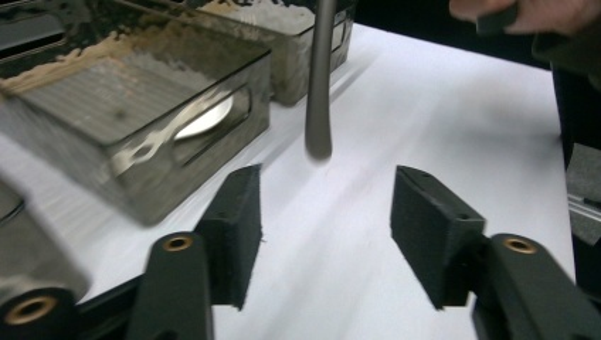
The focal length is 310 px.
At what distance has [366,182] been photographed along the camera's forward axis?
258 mm

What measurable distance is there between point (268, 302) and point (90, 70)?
0.347 m

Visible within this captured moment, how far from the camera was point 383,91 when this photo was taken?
1.180 ft

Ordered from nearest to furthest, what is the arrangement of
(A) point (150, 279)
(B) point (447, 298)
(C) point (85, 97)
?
1. (A) point (150, 279)
2. (B) point (447, 298)
3. (C) point (85, 97)

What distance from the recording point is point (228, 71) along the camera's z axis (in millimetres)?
291

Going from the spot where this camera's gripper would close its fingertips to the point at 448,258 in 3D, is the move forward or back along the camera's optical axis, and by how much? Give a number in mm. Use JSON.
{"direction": "back", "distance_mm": 41}

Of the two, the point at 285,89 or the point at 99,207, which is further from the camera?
the point at 285,89

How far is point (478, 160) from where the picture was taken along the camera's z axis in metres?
0.285

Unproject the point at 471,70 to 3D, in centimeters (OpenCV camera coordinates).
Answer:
(22.9, -13.5, 41.0)

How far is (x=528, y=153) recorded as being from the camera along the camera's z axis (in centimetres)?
29.7

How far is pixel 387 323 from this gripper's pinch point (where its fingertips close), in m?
0.114

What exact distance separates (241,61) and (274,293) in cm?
19.7

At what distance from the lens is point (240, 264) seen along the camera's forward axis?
74 mm

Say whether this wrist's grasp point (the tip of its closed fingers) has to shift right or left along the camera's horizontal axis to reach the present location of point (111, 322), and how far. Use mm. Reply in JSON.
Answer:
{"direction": "left", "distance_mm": 46}

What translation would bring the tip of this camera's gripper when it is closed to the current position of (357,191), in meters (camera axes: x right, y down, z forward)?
(0.037, 0.010, 0.136)

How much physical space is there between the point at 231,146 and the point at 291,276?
0.119 m

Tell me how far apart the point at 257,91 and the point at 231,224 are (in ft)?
0.659

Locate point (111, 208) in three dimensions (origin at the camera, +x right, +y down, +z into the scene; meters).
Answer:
(-0.138, 0.028, 0.223)

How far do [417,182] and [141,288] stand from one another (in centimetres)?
7.3

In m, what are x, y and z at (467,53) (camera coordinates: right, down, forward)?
(0.244, -0.172, 0.448)

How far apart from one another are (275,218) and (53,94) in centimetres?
28.3

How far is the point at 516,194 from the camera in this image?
0.259m

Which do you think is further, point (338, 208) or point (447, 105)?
point (447, 105)

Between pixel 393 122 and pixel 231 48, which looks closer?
pixel 231 48

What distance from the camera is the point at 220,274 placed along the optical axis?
74 mm

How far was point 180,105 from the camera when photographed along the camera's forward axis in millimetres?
188

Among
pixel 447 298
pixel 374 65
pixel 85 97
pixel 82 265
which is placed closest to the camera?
pixel 447 298
